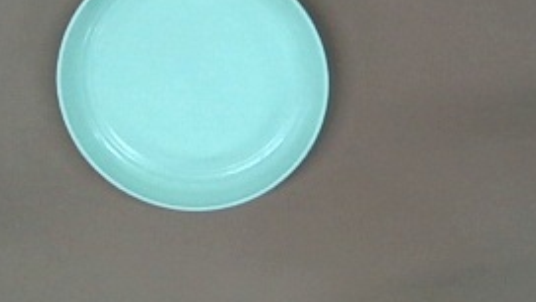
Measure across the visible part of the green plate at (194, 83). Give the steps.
Physical size ~ 20.1 cm
Opposite edges: (56, 81), (330, 81)
Size in pixels = 330 - 56 = 274 px
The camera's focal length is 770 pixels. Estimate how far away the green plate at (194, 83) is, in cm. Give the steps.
Distance = focal length * physical size / size in pixels = 770 * 20.1 / 274 = 56.5 cm
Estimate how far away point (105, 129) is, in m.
0.586
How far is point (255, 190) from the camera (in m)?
0.585
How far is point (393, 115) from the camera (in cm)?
59.0
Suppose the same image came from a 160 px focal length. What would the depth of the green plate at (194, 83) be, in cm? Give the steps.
Distance = focal length * physical size / size in pixels = 160 * 20.1 / 274 = 11.7 cm
